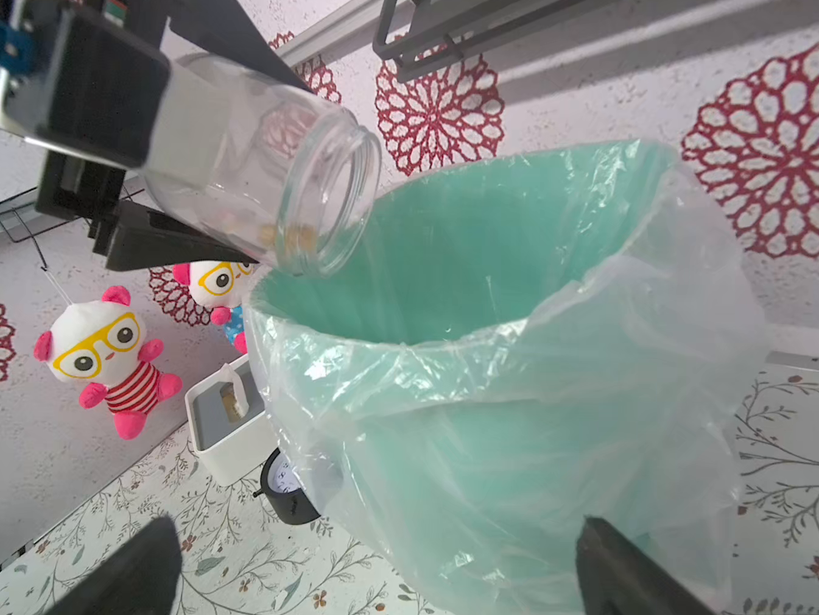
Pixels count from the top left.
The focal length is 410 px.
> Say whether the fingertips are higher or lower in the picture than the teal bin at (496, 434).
The fingertips are lower in the picture.
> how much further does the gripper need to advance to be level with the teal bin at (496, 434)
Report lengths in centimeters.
Roughly 4.6 centimeters ahead of the tips.
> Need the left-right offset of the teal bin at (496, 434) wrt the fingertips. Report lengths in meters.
0.039 meters to the right, more or less.
